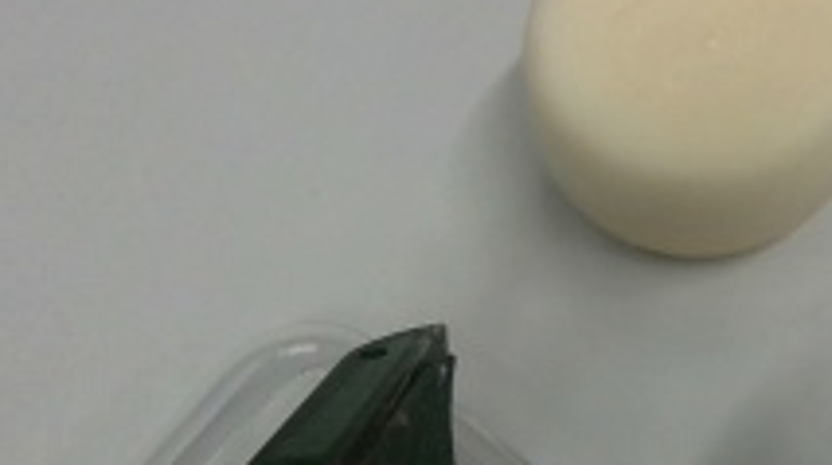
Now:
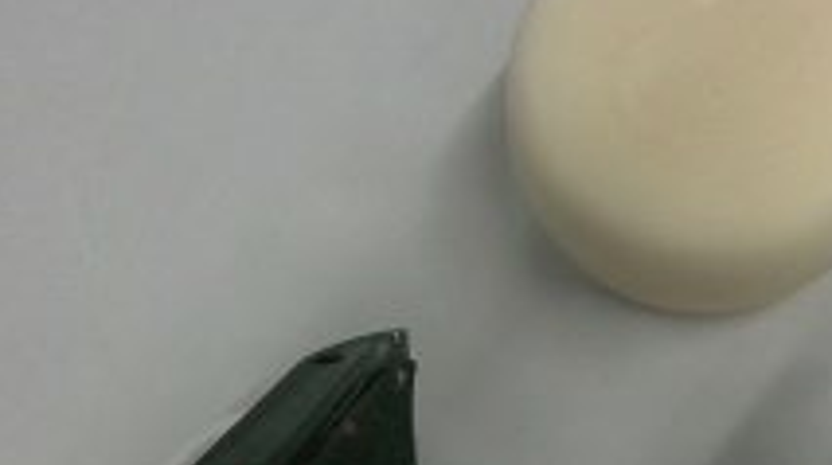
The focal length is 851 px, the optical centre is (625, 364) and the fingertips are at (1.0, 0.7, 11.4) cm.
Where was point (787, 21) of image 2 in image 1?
out of view
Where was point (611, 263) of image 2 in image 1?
[614, 199]
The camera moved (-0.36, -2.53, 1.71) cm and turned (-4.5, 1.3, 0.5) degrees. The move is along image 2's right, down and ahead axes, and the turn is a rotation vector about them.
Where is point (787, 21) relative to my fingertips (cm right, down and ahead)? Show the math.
Match in image 1: out of view, so can't triangulate
Depth by eye ≈ 12.8 cm
Right of the camera = (x - centre x) · depth / focal length = (787 - 625) · 12.8 / 851 = 2.4 cm
Down from the camera = (y - centre y) · depth / focal length = (21 - 364) · 12.8 / 851 = -5.2 cm
From the fingertips = (right, down, depth) - fingertips = (2.4, -5.2, 12.8) - (1.0, 0.7, 11.4) = (1.4, -5.9, 1.4) cm
Between the fingers? no
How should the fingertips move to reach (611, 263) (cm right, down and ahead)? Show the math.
Match in image 1: (614, 199)
Lens distortion: small
Corrected for the turn = (614, 199) rotated by (4.5, -1.3, -0.5) degrees = (593, 129)
Shift in y = 129 - 263 = -134 px
Pixels from centre = 129 - 364 = -235 px
Depth = (focal length · move down - pixels from centre · move ahead) / shift = (851 · (-2.53) - (-235) · 1.71) / (-134) = (-2153.03 - (-401.85)) / (-134) = -1751.18 / (-134) = 13.1 cm
Right of the camera = (x - centre x) · depth / focal length = (611 - 625) · 13.1 / 851 = -0.2 cm
Down from the camera = (y - centre y) · depth / focal length = (263 - 364) · 13.1 / 851 = -1.6 cm
From the fingertips = (right, down, depth) - fingertips = (-0.2, -1.6, 13.1) - (1.0, 0.7, 11.4) = (-1.2, -2.3, 1.7) cm
Between the fingers? no
